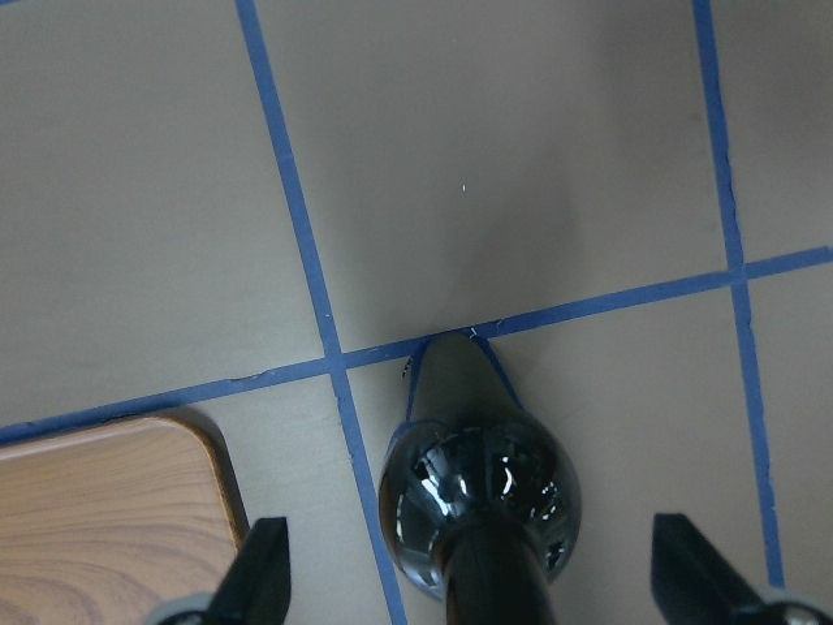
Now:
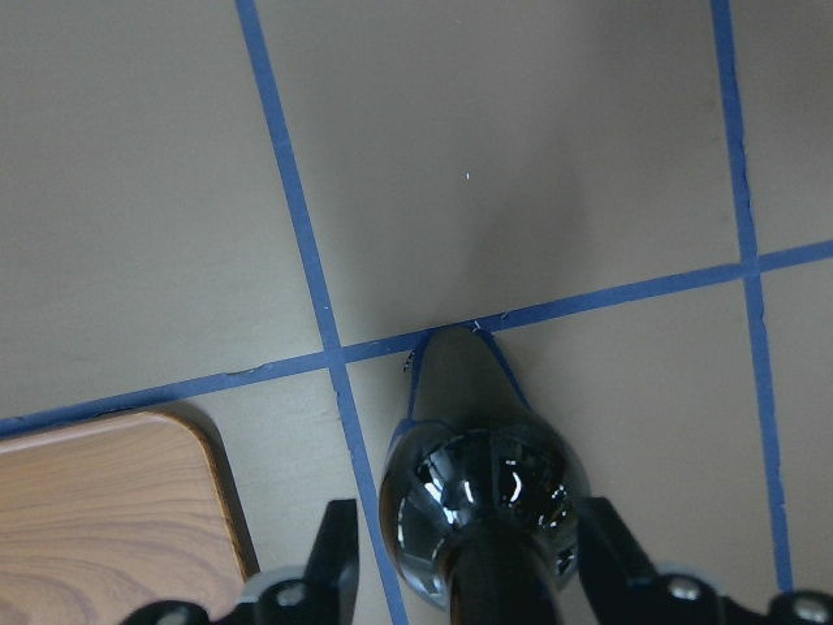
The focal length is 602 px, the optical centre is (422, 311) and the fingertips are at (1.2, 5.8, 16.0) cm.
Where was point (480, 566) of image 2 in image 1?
[474, 557]
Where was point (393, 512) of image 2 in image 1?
[392, 509]
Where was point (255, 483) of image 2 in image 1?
[258, 487]
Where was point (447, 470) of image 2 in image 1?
[442, 467]
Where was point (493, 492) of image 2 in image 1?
[487, 486]
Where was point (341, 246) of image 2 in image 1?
[342, 256]
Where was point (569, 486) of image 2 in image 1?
[559, 483]
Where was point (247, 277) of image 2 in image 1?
[251, 286]
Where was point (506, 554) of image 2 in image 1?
[497, 539]
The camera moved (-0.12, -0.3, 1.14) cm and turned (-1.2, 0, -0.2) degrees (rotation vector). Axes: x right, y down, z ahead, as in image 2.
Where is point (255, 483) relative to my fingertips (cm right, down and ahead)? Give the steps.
Same point in image 1: (258, 487)
Lens distortion: small
Without the rotation = (258, 487) rotated by (1.2, 0, 0.2) degrees = (258, 473)
Shift in y = 473 - 483 = -10 px
Pixels from centre = 473 - 311 = 162 px
Depth = (focal length * move down - pixels from centre * move ahead) / shift = (602 * (-0.3) - 162 * 1.14) / (-10) = (-180.6 - 184.68) / (-10) = -365.28 / (-10) = 36.5 cm
Right of the camera = (x - centre x) * depth / focal length = (255 - 422) * 36.5 / 602 = -10.1 cm
Down from the camera = (y - centre y) * depth / focal length = (483 - 311) * 36.5 / 602 = 10.4 cm
From the fingertips = (right, down, depth) - fingertips = (-10.1, 10.4, 36.5) - (1.2, 5.8, 16.0) = (-11.3, 4.6, 20.5) cm
Between the fingers? no
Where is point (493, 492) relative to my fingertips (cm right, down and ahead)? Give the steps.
Same point in image 1: (487, 486)
Lens distortion: small
Without the rotation = (487, 486) rotated by (1.2, 0, 0.2) degrees = (486, 473)
Shift in y = 473 - 492 = -19 px
Pixels from centre = 473 - 311 = 162 px
Depth = (focal length * move down - pixels from centre * move ahead) / shift = (602 * (-0.3) - 162 * 1.14) / (-19) = (-180.6 - 184.68) / (-19) = -365.28 / (-19) = 19.2 cm
Right of the camera = (x - centre x) * depth / focal length = (493 - 422) * 19.2 / 602 = 2.3 cm
Down from the camera = (y - centre y) * depth / focal length = (492 - 311) * 19.2 / 602 = 5.8 cm
From the fingertips = (right, down, depth) - fingertips = (2.3, 5.8, 19.2) - (1.2, 5.8, 16.0) = (1.1, 0.0, 3.2) cm
Between the fingers? no
